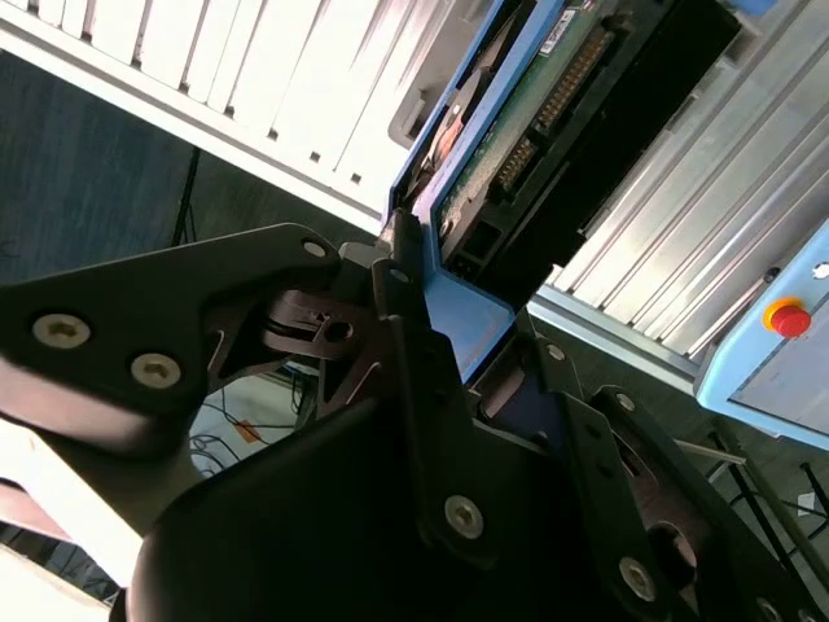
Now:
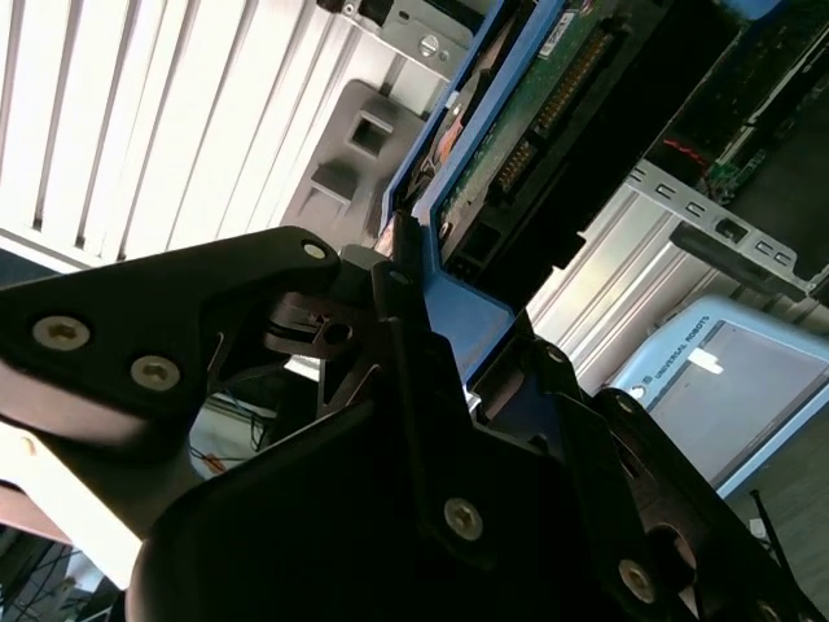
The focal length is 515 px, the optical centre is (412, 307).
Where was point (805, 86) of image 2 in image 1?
out of view
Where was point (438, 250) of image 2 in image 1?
moved
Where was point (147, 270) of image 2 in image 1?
on the gripper
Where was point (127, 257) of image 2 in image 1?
[238, 106]
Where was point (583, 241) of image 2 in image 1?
moved
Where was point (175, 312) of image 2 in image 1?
on the gripper
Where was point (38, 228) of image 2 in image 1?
[136, 68]
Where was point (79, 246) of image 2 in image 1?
[182, 93]
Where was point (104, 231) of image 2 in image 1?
[214, 70]
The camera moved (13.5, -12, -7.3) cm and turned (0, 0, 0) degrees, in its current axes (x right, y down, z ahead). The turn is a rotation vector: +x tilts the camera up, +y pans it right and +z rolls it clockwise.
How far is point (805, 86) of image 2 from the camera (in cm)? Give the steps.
In image 1: out of view, so can't triangulate
Depth by eye ≈ 39.5 cm
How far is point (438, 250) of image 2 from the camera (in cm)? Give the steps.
In image 1: it moved, so can't triangulate
Depth by eye ≈ 14.1 cm
